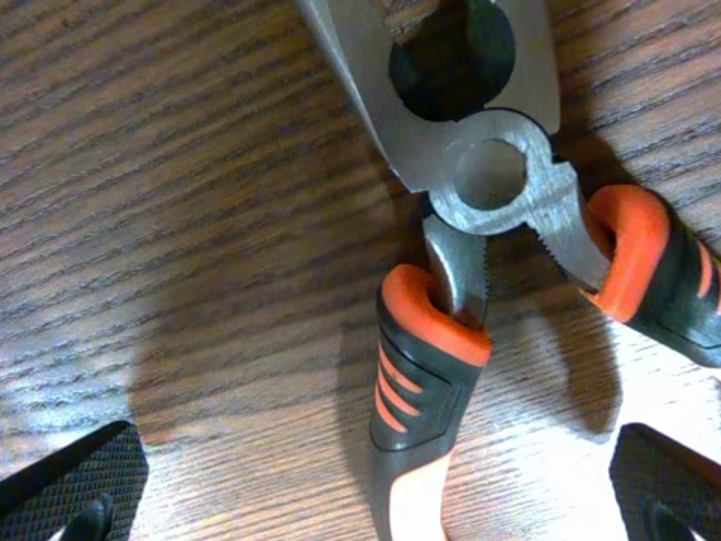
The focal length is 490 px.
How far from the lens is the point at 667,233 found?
62 mm

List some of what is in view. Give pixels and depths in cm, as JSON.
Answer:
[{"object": "orange-and-black pliers", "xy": [502, 196], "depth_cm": 6.2}]

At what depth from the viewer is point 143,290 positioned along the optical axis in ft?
0.28

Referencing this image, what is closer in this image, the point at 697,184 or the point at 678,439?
the point at 697,184

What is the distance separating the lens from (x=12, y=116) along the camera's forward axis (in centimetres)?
7.1

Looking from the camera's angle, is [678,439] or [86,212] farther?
[678,439]

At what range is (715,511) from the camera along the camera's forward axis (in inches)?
2.58

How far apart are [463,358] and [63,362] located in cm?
7.4

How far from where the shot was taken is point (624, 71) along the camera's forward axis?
6.7 centimetres

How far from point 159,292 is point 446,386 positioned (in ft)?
0.17

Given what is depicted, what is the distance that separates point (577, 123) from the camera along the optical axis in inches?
2.78

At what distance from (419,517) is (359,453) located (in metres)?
0.02

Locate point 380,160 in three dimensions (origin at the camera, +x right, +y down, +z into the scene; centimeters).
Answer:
(0.3, -1.7, 7.4)

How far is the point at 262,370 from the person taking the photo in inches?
3.64

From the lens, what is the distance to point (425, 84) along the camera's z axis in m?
0.07

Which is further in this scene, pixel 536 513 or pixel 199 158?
pixel 536 513

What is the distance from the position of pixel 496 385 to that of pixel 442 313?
32 mm

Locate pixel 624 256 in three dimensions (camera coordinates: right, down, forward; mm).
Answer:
(36, -2, 64)
